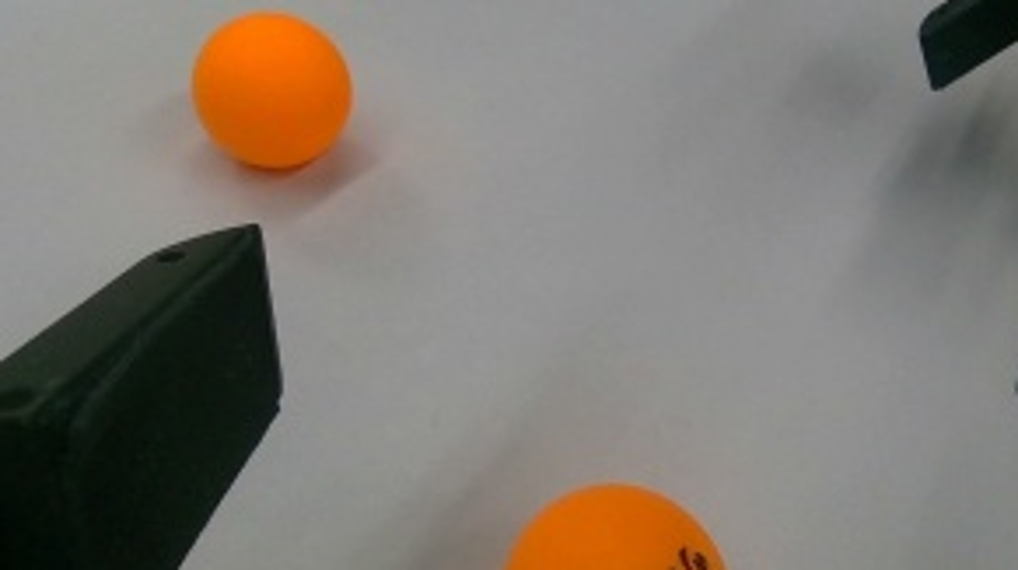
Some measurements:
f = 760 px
Could a parallel gripper set to 0.9 inches close around the orange ping-pong ball at [271, 75]? no
